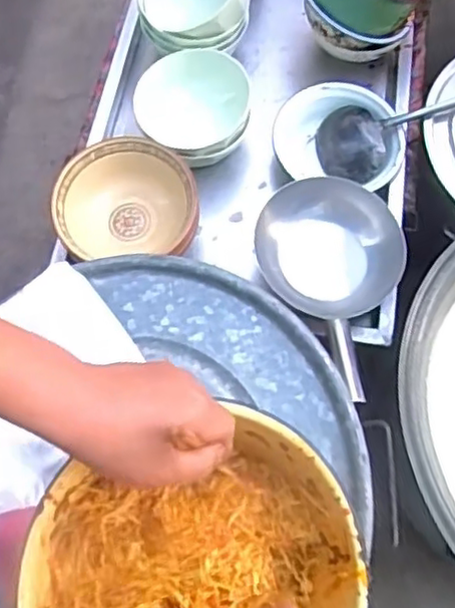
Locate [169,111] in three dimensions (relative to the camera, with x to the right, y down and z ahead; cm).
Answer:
(-9.3, -30.9, 103.1)

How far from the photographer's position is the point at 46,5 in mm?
1572

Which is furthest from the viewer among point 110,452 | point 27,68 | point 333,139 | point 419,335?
point 27,68

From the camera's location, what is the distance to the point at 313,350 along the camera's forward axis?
667mm

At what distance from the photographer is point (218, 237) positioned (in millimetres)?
1008

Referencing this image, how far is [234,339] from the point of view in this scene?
684mm

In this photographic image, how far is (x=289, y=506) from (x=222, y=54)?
2.175 ft

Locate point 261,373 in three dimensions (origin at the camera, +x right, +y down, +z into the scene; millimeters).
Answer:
(33, 65, 677)

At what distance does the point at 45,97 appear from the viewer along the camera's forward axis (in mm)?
1457

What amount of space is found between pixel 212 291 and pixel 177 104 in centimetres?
45.0

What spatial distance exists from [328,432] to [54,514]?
0.860ft

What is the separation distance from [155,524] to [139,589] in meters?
0.04

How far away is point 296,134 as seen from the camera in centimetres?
104.0

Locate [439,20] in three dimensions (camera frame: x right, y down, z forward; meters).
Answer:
(0.533, -0.707, 1.558)

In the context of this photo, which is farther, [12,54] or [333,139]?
[12,54]

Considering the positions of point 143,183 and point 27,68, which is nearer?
point 143,183

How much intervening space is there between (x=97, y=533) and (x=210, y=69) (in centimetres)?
68.7

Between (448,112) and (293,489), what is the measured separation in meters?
0.66

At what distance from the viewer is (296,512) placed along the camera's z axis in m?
0.58

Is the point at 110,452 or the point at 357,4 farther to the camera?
the point at 357,4

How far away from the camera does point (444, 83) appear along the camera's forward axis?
0.98 metres

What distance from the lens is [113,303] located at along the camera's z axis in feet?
2.28

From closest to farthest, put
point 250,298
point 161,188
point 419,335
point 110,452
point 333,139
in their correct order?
1. point 110,452
2. point 250,298
3. point 419,335
4. point 161,188
5. point 333,139
